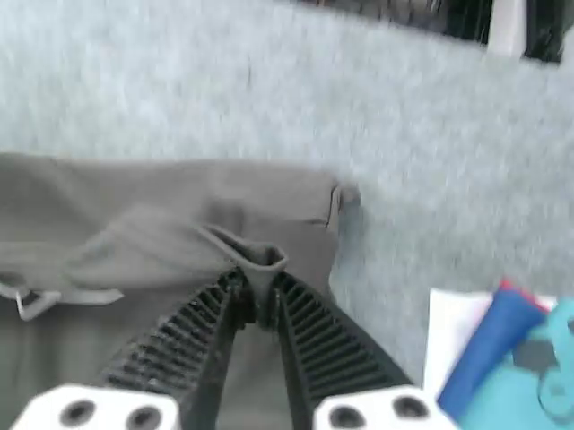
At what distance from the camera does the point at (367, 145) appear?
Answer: 0.282 m
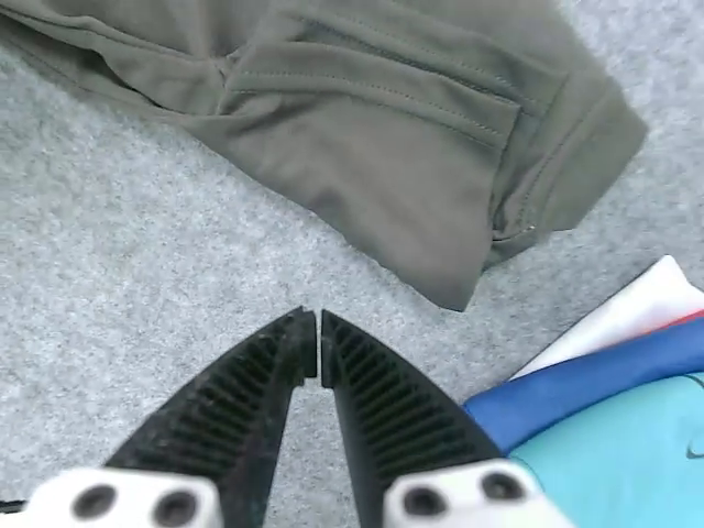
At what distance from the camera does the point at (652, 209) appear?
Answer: 0.238 m
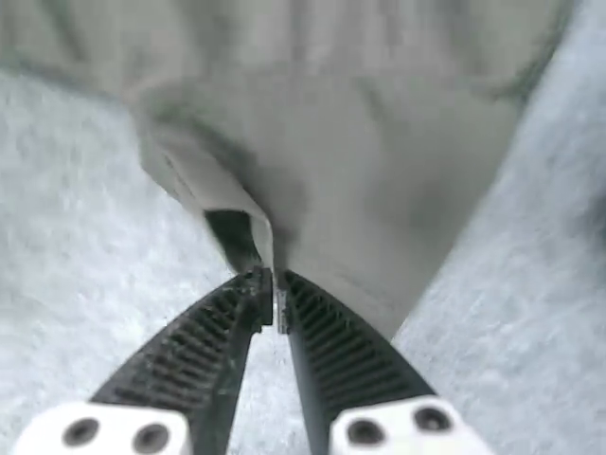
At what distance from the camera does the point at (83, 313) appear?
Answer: 0.193 m
